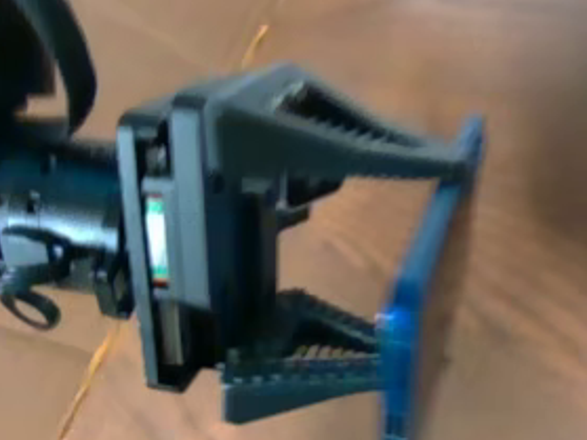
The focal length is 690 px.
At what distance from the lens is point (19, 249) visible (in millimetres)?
245

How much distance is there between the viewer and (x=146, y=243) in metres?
0.221

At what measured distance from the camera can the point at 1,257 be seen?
0.829 ft

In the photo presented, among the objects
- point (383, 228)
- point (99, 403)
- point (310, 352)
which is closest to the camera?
point (310, 352)

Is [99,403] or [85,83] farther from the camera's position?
[99,403]

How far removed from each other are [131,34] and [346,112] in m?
0.687

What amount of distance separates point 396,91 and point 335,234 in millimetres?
130

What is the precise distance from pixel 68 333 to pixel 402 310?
819 millimetres

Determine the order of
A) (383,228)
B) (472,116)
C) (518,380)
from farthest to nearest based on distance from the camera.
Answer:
(383,228) → (472,116) → (518,380)

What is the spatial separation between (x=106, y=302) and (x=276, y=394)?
64 mm

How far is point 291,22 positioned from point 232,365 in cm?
66.8

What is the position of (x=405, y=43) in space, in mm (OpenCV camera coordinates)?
(98, -153, 597)

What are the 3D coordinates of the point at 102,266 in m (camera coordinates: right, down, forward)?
(-0.060, 0.016, 0.238)

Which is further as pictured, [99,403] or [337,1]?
[99,403]

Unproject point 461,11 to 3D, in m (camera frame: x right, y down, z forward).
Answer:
(0.134, -0.165, 0.537)

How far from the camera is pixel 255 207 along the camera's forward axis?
0.847 feet

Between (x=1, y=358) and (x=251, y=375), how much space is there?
0.724 metres

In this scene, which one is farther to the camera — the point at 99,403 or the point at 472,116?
the point at 99,403

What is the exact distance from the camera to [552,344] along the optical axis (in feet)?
1.087

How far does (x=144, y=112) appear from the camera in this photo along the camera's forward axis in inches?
8.59

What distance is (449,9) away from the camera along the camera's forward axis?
1.828 ft

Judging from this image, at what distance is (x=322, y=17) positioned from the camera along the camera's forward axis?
774 mm

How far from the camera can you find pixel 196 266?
0.717 feet
